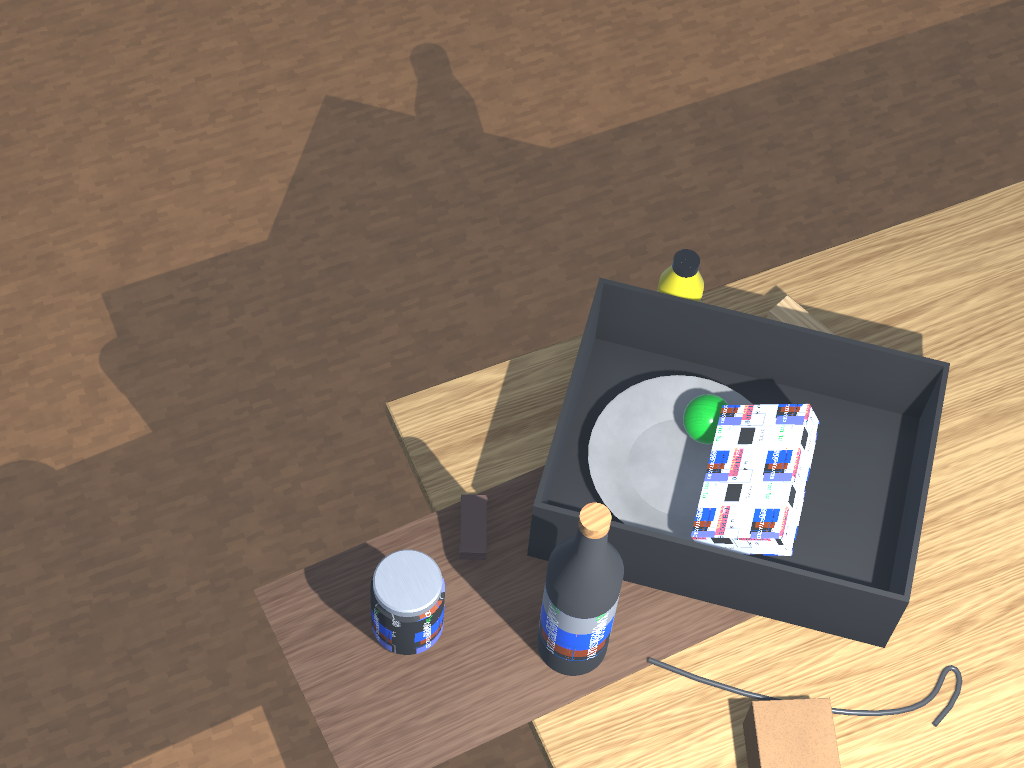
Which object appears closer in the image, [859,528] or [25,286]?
[859,528]

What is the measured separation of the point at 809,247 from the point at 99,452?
4.103ft

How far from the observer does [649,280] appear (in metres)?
3.288

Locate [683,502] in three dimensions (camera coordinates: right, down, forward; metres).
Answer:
(0.192, 0.133, 2.158)

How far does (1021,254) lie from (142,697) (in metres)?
1.421

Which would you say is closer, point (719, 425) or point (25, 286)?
point (719, 425)

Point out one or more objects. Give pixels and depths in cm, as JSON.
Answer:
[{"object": "jar", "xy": [407, 602], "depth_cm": 196.7}, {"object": "box", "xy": [757, 478], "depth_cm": 206.9}]

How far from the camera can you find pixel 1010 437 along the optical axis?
2.229 meters

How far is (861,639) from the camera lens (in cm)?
208.3

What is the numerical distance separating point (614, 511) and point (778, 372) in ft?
0.881

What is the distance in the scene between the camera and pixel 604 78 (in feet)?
11.512

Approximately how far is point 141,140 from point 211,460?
65.7 cm

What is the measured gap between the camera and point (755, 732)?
196.6cm

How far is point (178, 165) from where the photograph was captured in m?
3.365

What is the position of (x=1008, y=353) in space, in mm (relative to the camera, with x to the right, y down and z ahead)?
(589, -36, 2288)

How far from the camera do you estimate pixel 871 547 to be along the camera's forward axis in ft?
7.035

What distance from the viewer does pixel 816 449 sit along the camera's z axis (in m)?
2.205
